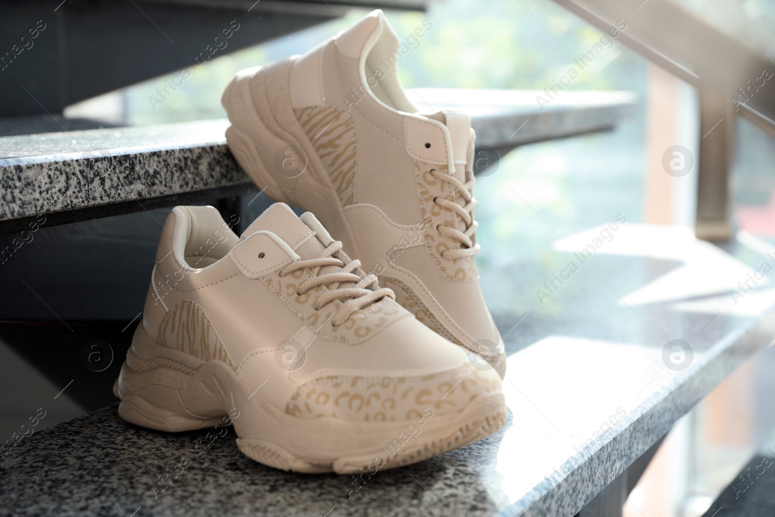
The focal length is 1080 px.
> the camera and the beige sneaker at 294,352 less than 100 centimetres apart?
yes
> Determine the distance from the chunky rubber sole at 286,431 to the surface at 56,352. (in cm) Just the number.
29.2
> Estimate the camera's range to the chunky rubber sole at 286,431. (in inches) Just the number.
27.5
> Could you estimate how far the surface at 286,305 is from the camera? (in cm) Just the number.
72.1
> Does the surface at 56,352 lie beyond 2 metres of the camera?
no
